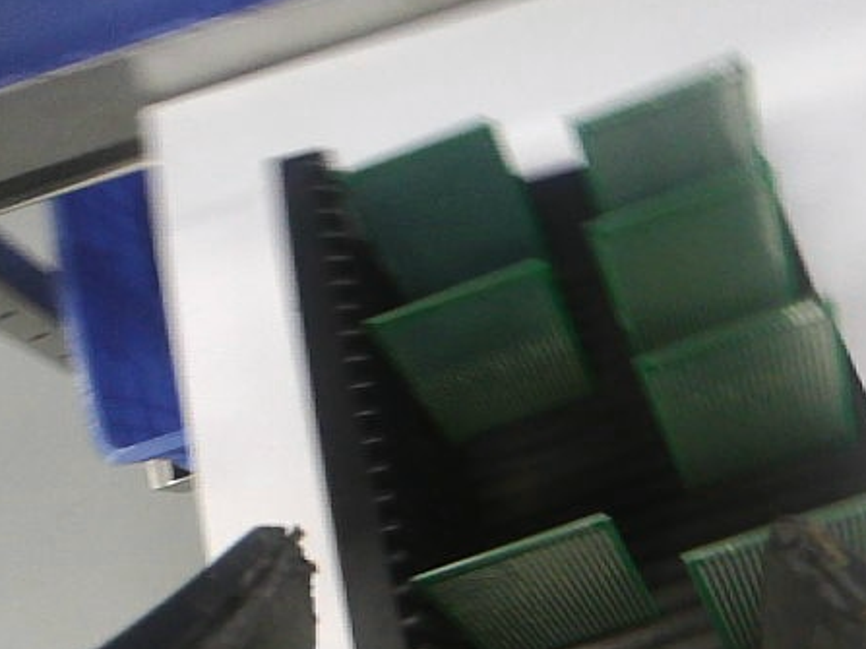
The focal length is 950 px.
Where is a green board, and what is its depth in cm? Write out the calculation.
Location: (562, 586)
Endpoints: (454, 623), (632, 563)
Span in the image = √((632 − 454)² + (623 − 563)²) = 188 px
Real span ≈ 5.9 cm
Distance from the camera = focal length × real span ÷ span in the image = 950 × 5.9 ÷ 188 = 29.8 cm
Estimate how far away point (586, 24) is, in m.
0.45
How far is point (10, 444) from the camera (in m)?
1.25
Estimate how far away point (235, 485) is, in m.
0.39
